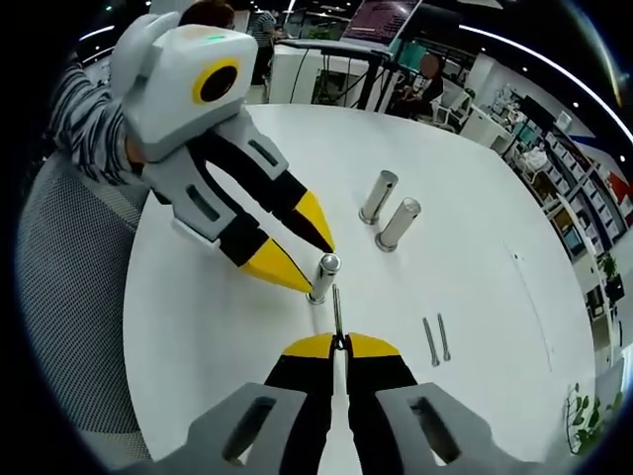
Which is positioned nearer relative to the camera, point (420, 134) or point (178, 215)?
point (178, 215)

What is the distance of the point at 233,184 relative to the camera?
0.775ft

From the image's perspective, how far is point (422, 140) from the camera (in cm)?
44.9

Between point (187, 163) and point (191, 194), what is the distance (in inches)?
0.74

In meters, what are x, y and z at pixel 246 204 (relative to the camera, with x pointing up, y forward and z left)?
(0.043, 0.223, 0.094)

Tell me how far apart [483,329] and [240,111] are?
0.330 meters

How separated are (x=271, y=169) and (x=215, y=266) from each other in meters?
0.108

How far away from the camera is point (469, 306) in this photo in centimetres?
20.5

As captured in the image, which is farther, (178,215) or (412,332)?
(412,332)

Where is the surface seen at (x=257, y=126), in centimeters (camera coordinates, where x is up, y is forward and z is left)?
(21.4, 32.9, 13.3)

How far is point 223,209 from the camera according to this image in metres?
0.106

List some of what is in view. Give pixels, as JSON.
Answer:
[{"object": "cotter pin", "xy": [337, 309]}]

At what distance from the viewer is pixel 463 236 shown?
272mm

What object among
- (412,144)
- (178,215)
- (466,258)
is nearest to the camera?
(178,215)

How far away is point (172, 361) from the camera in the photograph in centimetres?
11.6

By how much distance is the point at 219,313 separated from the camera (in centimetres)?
15.3

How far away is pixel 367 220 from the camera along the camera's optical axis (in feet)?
0.787

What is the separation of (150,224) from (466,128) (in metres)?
3.793
